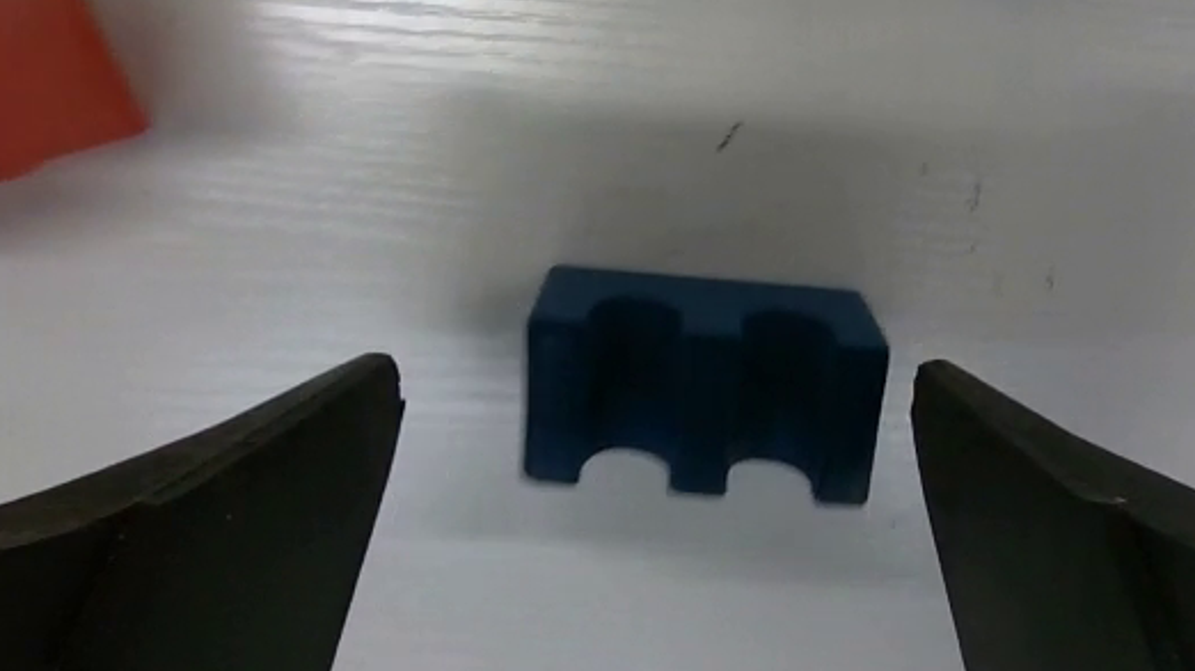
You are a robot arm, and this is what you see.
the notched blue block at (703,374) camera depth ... 14.6 centimeters
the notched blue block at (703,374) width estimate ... 3.7 centimeters
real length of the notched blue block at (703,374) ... 5.8 centimeters
